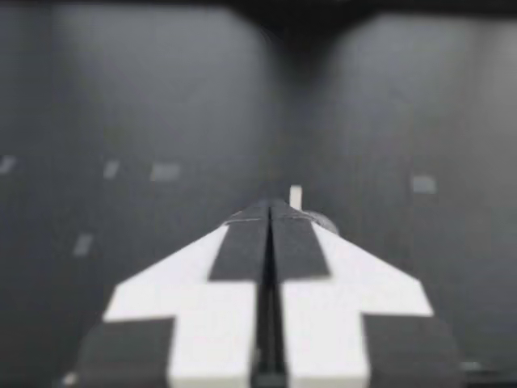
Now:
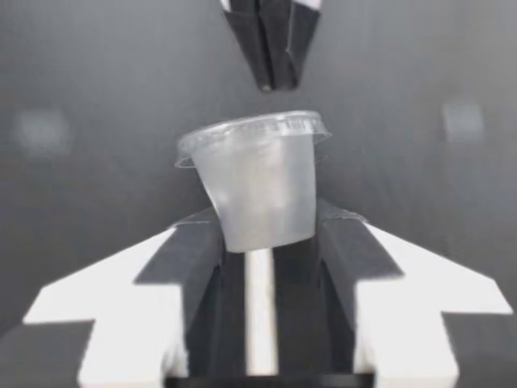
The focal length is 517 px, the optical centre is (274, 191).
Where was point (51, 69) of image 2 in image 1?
[168, 134]
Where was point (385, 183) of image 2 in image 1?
[372, 214]
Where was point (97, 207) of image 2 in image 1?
[197, 215]
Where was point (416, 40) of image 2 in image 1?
[397, 132]
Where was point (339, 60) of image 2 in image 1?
[348, 141]
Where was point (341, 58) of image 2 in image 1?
[349, 140]
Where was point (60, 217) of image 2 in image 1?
[176, 219]
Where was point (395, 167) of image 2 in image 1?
[378, 205]
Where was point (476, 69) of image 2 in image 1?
[433, 152]
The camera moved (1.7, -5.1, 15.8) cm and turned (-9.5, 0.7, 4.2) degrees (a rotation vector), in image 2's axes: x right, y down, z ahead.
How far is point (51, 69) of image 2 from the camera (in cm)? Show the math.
In image 1: (168, 134)
Lens distortion: small
Without the rotation = (168, 134) rotated by (9.5, -0.7, -4.2) degrees = (151, 53)
Disparity in x = 151 - 51 = 100 px
Pixels from centre = 151 - 274 = -123 px
Depth = (focal length * move right - pixels from centre * move ahead) / disparity = (517 * 1.7 - (-123) * 15.8) / 100 = (878.9 - (-1943.4)) / 100 = 2822.3 / 100 = 28.2 cm
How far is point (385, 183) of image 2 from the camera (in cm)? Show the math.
In image 1: (372, 214)
Lens distortion: small
Without the rotation = (372, 214) rotated by (9.5, -0.7, -4.2) degrees = (364, 121)
Disparity in y = 121 - 183 = -62 px
Pixels from centre = 121 - 191 = -70 px
Depth = (focal length * move down - pixels from centre * move ahead) / disparity = (517 * (-5.1) - (-70) * 15.8) / (-62) = (-2636.7 - (-1106)) / (-62) = -1530.7 / (-62) = 24.7 cm
